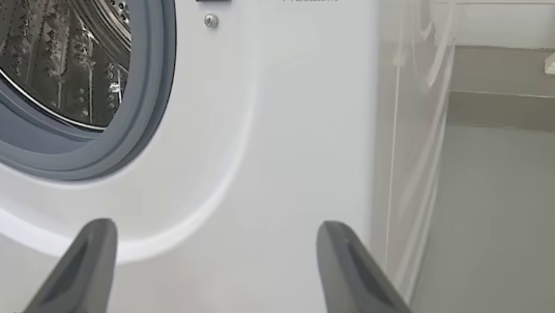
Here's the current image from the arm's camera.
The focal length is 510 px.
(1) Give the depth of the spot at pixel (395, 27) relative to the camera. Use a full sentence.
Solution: The spot at pixel (395, 27) lies at roughly 10.8in from the camera.
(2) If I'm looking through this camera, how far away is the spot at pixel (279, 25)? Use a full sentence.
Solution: Seen from the camera, the spot at pixel (279, 25) lies at a depth of 10.2in.
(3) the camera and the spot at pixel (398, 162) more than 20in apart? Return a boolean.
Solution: False
